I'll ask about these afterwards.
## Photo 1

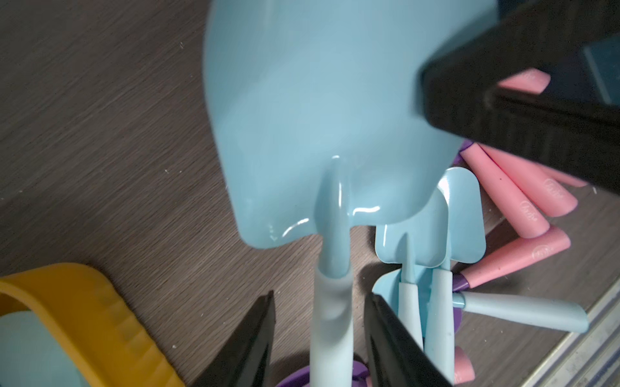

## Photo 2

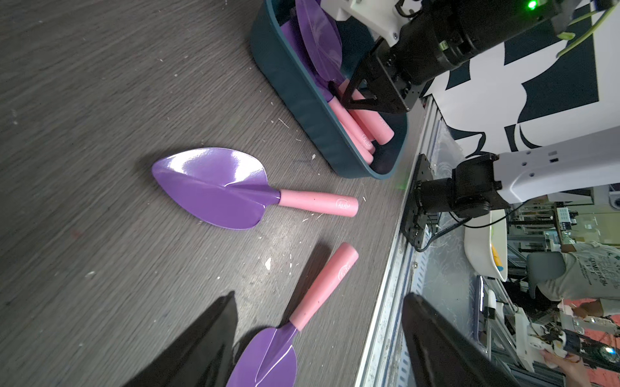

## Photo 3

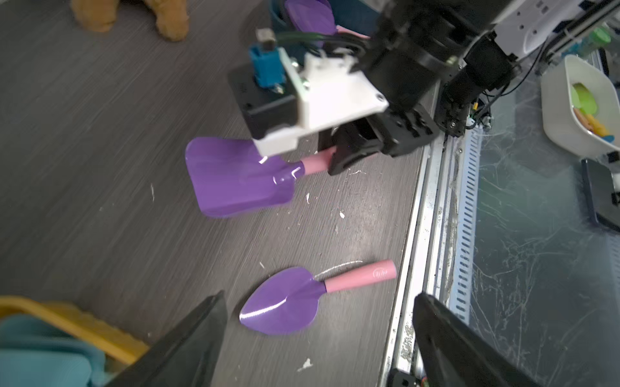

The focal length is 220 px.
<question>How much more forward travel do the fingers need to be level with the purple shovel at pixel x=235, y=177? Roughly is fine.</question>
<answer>About 107 millimetres.</answer>
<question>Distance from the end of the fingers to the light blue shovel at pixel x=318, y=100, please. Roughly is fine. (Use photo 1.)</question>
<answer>About 81 millimetres.</answer>
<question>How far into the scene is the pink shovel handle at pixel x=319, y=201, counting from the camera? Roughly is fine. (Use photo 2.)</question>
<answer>About 244 millimetres.</answer>
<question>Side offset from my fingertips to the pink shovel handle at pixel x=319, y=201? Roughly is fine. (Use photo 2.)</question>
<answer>Right 5 millimetres.</answer>
